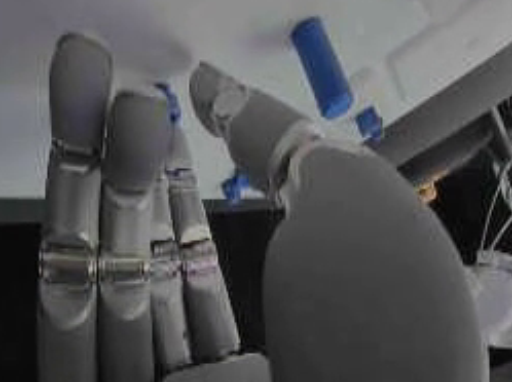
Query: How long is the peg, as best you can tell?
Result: I'd say 1.6 inches.
